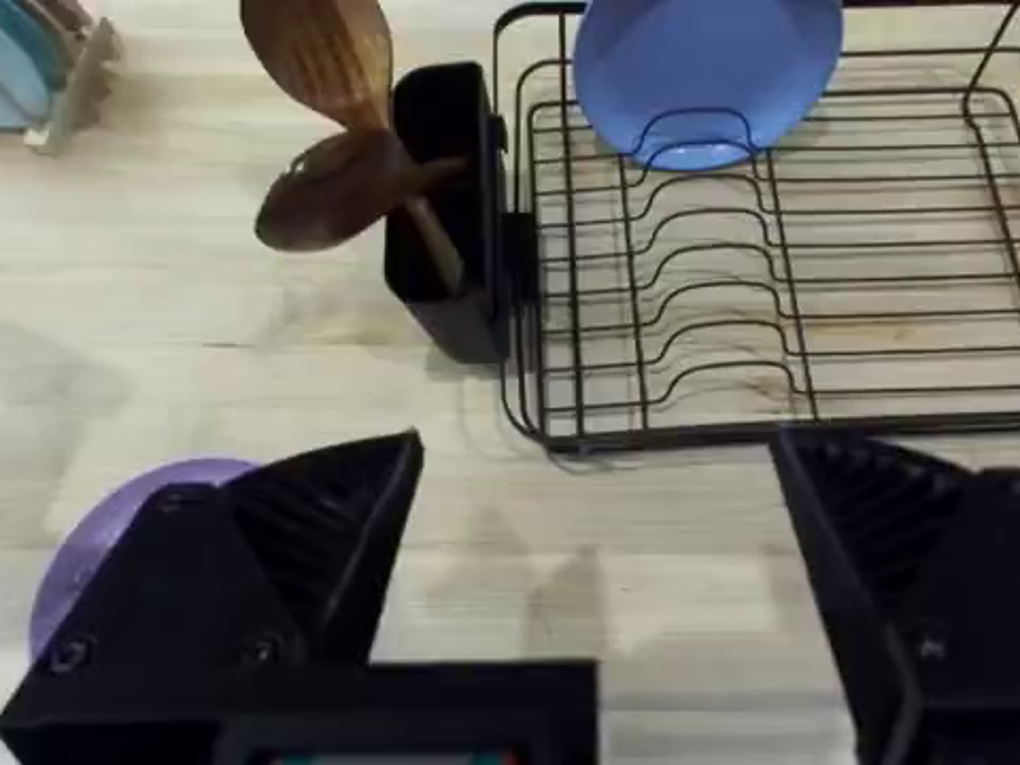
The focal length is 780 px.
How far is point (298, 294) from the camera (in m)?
0.53
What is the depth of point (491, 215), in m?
0.43
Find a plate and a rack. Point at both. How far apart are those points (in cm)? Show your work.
Plate: pixel (700, 71), depth ≈ 52.7 cm
Rack: pixel (834, 285), depth ≈ 54.0 cm
Difference across the image ≈ 17.3 cm
Depth difference = 54.0 - 52.7 = 1.3 cm
Total distance = √(difference across the image² + depth difference²) = √(17.3² + 1.3²) = 17.3 cm
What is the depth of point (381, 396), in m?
0.51
